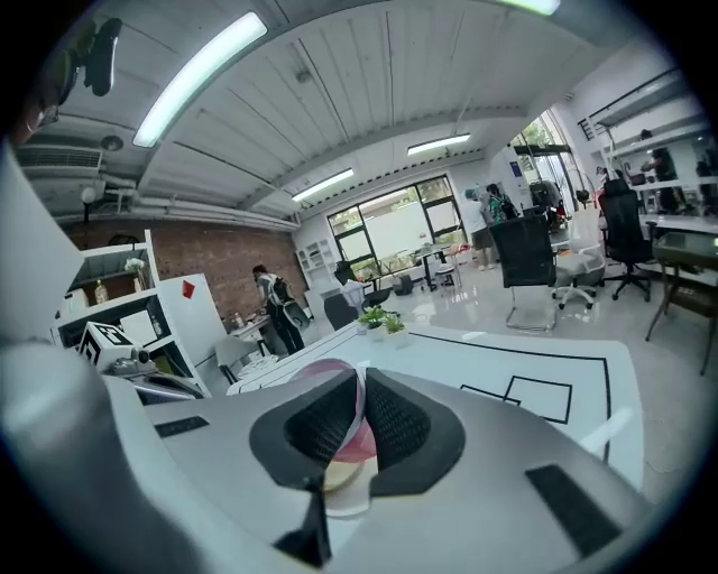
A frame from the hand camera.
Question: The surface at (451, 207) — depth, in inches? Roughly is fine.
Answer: 158 in

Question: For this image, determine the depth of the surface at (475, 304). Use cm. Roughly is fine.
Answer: 204 cm

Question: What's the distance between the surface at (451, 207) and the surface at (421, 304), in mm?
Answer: 3109 mm

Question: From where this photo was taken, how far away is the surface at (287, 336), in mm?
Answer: 2299 mm

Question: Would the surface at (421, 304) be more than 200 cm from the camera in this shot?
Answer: yep

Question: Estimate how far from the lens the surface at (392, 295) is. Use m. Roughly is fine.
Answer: 3.77 m

